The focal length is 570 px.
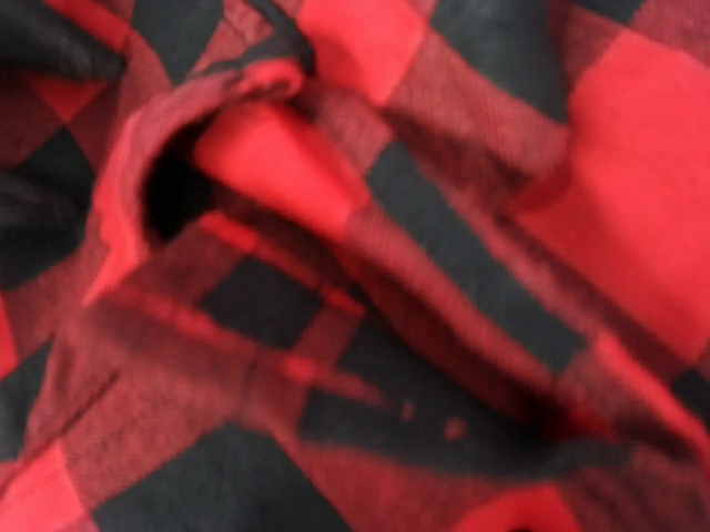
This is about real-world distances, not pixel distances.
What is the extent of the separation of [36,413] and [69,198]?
6.0cm

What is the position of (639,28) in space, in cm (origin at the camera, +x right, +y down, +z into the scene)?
(4.7, -3.9, 8.2)

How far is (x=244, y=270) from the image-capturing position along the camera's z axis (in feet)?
0.34

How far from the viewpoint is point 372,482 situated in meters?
0.09

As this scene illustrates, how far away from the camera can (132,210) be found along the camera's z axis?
106 millimetres

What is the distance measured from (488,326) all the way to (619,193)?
0.03 m

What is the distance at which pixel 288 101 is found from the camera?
0.10 metres

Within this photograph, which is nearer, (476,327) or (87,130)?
(476,327)

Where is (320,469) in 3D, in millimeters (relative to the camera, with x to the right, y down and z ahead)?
(-5, 34, 90)

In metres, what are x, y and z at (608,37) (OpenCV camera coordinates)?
(0.042, -0.038, 0.084)

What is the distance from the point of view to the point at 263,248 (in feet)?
0.35

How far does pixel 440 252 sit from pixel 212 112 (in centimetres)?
4.6

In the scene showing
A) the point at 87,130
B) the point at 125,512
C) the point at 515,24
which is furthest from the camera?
the point at 87,130

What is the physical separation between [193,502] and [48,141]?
0.12m

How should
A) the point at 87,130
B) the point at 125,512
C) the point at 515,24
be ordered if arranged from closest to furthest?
the point at 515,24
the point at 125,512
the point at 87,130

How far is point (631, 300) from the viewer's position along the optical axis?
81 millimetres

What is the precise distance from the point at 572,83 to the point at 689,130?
20 mm

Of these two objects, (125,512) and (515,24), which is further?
(125,512)

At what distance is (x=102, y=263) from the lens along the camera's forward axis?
0.428 feet

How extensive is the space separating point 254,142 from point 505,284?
4.7 cm

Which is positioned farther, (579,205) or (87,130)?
(87,130)

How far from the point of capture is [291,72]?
9.0cm

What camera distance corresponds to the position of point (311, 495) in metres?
0.09
